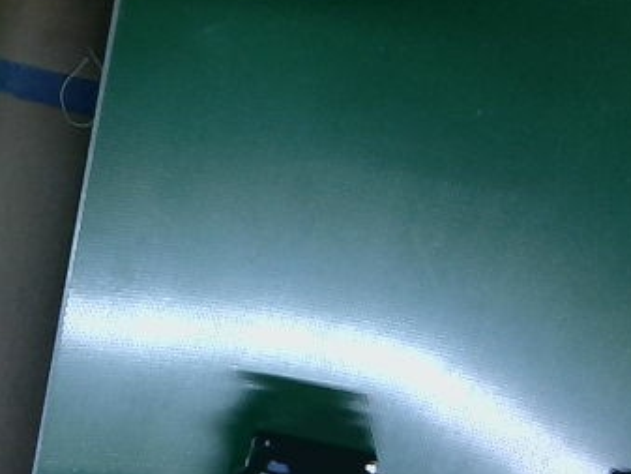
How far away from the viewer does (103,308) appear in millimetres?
199

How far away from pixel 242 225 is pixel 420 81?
0.051 metres

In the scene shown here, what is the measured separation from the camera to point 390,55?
0.612 ft

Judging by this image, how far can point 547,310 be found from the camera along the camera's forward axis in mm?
209

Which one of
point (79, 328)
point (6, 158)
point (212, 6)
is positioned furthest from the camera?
point (6, 158)

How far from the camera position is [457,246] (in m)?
0.202

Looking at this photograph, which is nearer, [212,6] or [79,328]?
[212,6]

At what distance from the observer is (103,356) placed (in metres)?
0.203

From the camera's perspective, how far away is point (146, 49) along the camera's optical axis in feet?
0.595

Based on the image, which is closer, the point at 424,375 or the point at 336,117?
the point at 336,117

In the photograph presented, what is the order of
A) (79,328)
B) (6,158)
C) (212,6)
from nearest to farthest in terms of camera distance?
(212,6) < (79,328) < (6,158)

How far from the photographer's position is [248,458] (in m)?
0.212

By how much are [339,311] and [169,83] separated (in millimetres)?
66

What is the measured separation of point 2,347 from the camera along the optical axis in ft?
0.898

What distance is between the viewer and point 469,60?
0.618 ft

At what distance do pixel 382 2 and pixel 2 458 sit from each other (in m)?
0.199

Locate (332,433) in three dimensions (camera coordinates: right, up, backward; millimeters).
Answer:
(4, -48, -216)

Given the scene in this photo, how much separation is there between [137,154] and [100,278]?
30mm

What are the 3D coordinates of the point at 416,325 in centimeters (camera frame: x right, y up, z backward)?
(2.4, -2.1, -20.8)

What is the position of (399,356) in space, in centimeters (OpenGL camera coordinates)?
(2.0, -2.8, -21.0)

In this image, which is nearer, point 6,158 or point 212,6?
point 212,6

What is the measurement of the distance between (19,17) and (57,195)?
5.3cm

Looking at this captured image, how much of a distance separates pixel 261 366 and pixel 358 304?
2.7 cm
